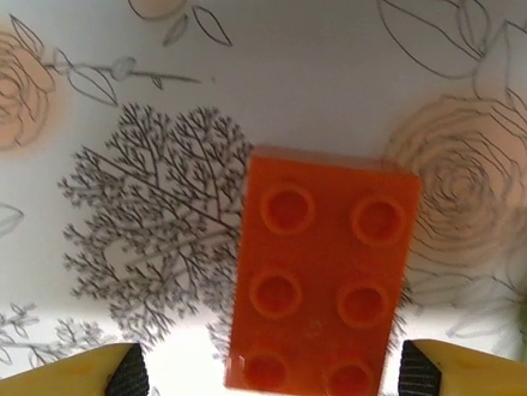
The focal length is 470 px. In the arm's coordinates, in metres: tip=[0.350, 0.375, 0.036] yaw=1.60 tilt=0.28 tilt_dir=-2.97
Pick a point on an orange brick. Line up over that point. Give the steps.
Orange brick: pixel (322, 287)
Where the gripper would land: (274, 363)
Error right in the image ≈ 0.009 m
Error up in the image ≈ 0.017 m
Image right, in the arm's axes = (cos(yaw), sin(yaw)) = (cos(1.60), sin(1.60)) = (-0.029, 1.000)
Image up, in the arm's axes = (-sin(yaw), cos(yaw)) = (-1.000, -0.029)
Move = error right × image right + error up × image up = 0.009 × (-0.029, 1.000) + 0.017 × (-1.000, -0.029) = (-0.017, 0.009) m
Goal = tip + move = (0.350, 0.375) + (-0.017, 0.009) = (0.333, 0.384) m
Distance to move = √((-0.017)² + 0.009²) = 0.019 m
Lined up to begin with (within 0.02 m)? 0.019 < 0.02, so yes
